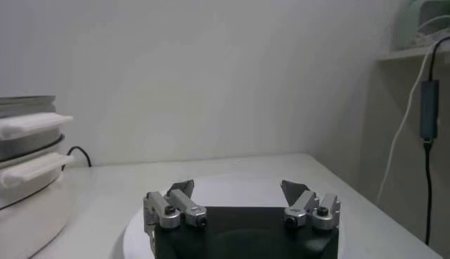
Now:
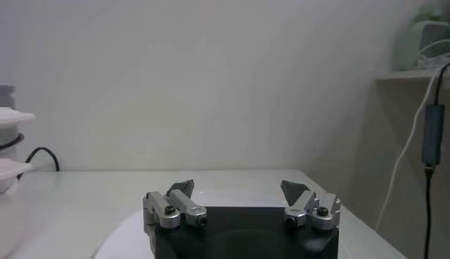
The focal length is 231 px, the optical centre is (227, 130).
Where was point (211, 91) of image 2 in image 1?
[218, 86]
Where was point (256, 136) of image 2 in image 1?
[263, 124]
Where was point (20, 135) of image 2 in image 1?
[61, 135]
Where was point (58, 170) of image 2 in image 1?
[90, 166]
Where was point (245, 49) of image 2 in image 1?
[245, 44]
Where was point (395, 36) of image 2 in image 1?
[394, 16]
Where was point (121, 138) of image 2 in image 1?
[141, 134]
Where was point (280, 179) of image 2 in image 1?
[287, 162]
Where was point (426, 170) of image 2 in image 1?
[425, 145]
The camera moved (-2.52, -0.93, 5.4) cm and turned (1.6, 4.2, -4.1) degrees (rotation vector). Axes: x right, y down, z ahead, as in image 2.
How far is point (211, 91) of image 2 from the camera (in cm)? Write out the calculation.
In image 1: (218, 86)
Lens distortion: small
Corrected for the turn = (218, 86) rotated by (-1.6, -4.2, 4.1) degrees = (204, 91)
Shift in x = 204 − 211 = -7 px, too small to triangulate
Estimated depth ≈ 61.4 cm
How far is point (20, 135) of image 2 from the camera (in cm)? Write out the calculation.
In image 1: (61, 135)
Lens distortion: small
Corrected for the turn = (61, 135) rotated by (-1.6, -4.2, 4.1) degrees = (34, 129)
Shift in x = 34 − 20 = 14 px
Pixels from centre = 34 − 227 = -193 px
Depth = (focal length × move right − pixels from centre × move ahead) / shift = (231 × (-2.52) − (-193) × 5.4) / 14 = (-582.12 − (-1042.2)) / 14 = 460.08 / 14 = 32.9 cm
